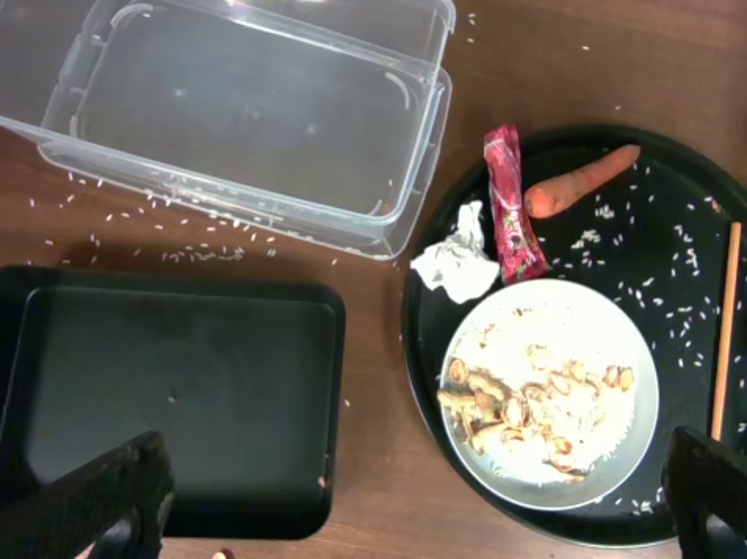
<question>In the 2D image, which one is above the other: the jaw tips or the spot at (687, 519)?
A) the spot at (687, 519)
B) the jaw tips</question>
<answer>B</answer>
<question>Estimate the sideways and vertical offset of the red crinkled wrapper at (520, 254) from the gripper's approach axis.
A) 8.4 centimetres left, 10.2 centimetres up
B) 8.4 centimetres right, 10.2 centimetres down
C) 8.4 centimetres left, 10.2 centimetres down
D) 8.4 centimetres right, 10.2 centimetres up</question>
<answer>B</answer>
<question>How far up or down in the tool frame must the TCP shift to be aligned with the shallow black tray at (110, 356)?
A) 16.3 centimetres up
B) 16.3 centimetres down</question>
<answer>B</answer>
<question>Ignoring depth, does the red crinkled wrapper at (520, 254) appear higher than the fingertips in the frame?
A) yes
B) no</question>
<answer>A</answer>
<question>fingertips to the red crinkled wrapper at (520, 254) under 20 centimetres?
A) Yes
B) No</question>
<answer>B</answer>
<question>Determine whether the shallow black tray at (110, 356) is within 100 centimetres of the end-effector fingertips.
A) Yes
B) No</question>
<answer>A</answer>
